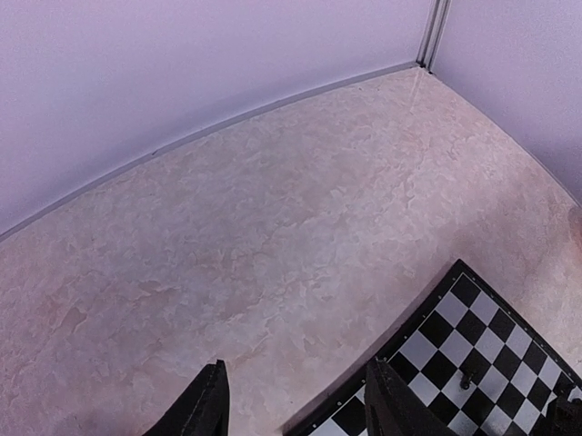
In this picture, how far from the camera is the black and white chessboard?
11.0 in
